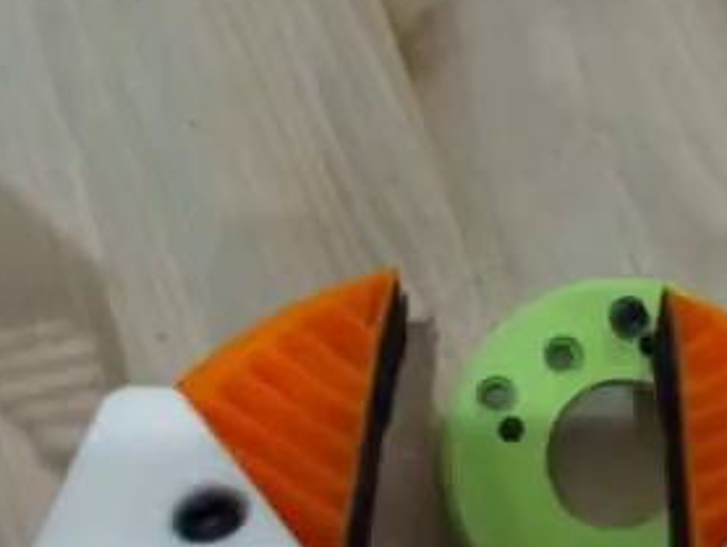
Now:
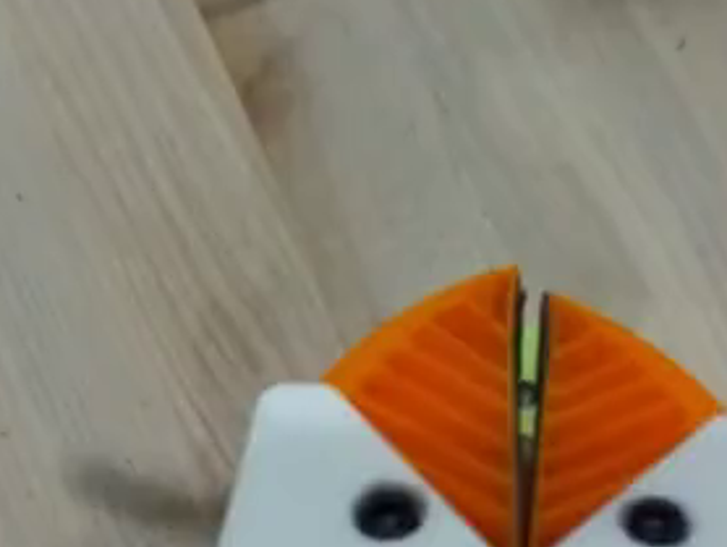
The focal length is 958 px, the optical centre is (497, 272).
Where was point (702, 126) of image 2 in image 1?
out of view
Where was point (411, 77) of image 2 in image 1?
[559, 40]
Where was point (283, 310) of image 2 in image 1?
[425, 248]
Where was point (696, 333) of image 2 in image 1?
out of view
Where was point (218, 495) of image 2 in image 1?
hidden
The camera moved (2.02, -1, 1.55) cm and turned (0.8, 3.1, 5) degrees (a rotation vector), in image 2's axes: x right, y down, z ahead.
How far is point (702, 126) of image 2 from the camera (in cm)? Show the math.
Same point in image 1: out of view, so can't triangulate
Estimated depth ≈ 25.9 cm
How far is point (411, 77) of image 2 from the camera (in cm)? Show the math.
Same point in image 1: (559, 40)
Lens distortion: small
With the camera's turn undone = (559, 40) rotated by (-0.8, -3.1, -5) degrees = (487, 52)
Disparity in x = 487 - 411 = 76 px
Pixels from centre = 487 - 497 = -10 px
Depth = (focal length × move right - pixels from centre × move ahead) / disparity = (958 × 2.02 - (-10) × 1.55) / 76 = (1935.16 - (-15.5)) / 76 = 1950.66 / 76 = 25.7 cm
